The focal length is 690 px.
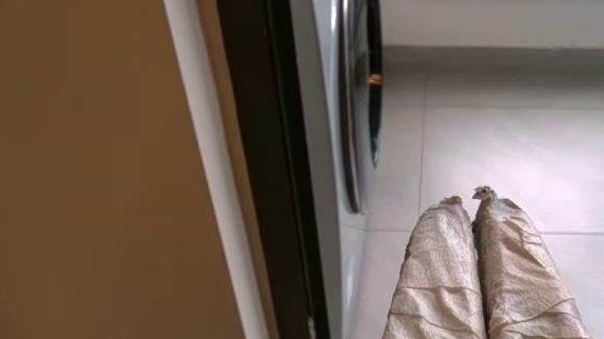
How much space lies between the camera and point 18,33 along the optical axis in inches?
19.59

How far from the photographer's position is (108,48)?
49.2 cm

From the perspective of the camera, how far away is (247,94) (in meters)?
0.588

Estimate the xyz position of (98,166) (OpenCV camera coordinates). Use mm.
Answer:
(-150, 1, 551)

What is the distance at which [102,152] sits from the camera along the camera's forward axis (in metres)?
0.542

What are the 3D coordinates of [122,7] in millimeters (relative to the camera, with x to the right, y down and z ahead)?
(-110, -100, 473)

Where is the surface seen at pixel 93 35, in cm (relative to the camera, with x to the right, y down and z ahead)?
(-13.3, -8.5, 48.8)

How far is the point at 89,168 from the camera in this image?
0.554m

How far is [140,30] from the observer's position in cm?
47.9

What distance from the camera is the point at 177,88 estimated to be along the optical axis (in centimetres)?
49.8

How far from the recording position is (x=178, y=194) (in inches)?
21.81

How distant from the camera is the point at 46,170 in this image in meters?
0.563
